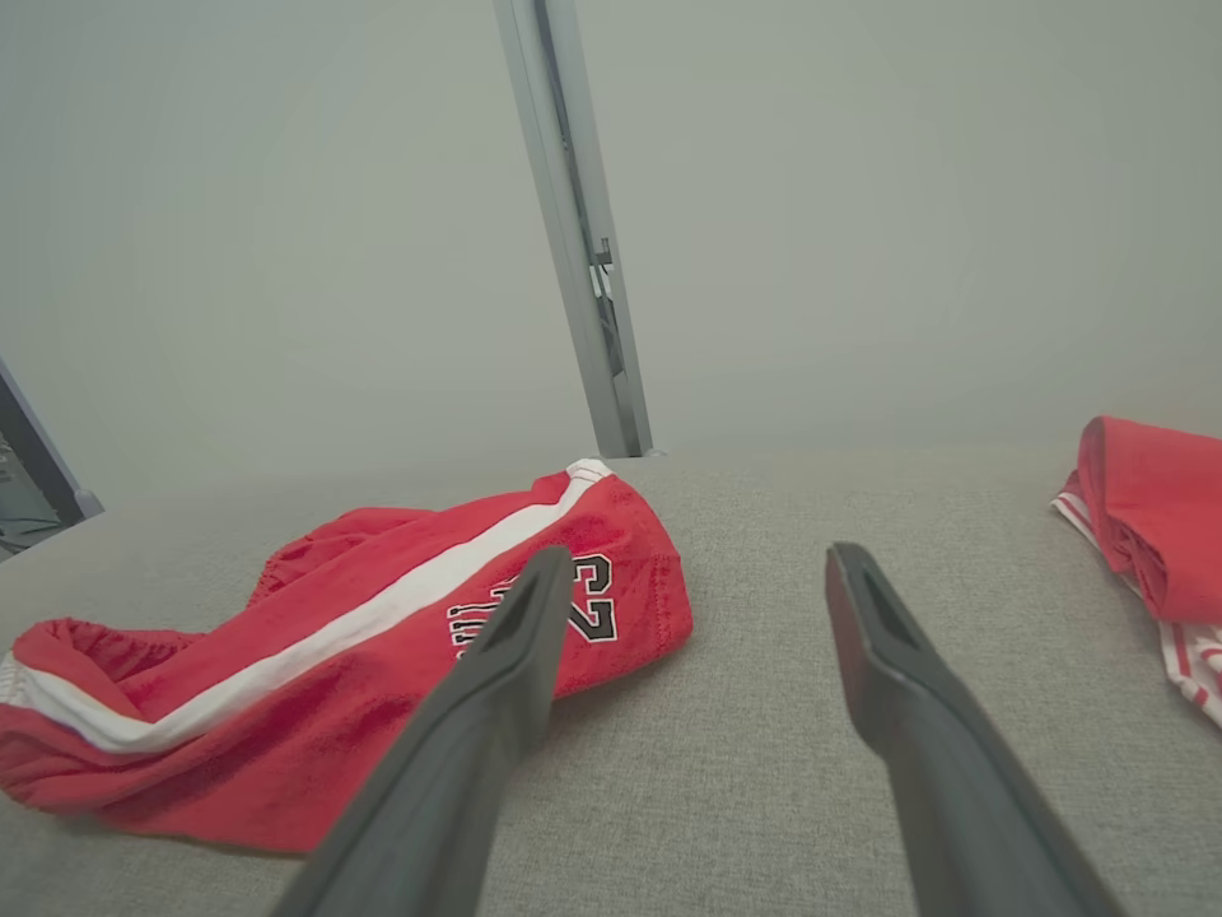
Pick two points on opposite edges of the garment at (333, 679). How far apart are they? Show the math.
Real size ~ 27.1 cm
Edge pixels: (9, 795), (679, 556)
Size in the image = sqrt((679 - 9)**2 + (795 - 556)**2) = 711 px
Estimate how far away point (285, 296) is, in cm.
79.2
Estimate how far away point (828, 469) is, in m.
0.43
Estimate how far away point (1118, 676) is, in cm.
23.2
